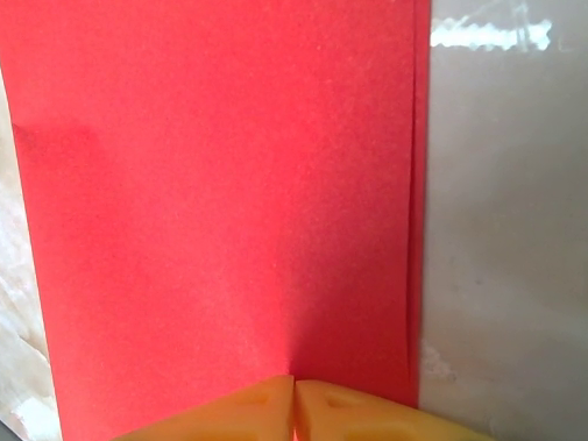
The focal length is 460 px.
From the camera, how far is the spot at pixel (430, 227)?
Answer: ~0.062 m
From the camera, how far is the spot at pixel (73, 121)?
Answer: ~0.103 m
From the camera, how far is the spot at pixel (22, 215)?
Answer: ~0.140 m
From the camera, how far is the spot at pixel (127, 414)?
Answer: ~0.136 m
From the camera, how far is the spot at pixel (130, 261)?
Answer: ~0.108 m
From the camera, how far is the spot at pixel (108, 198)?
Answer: ~0.105 m
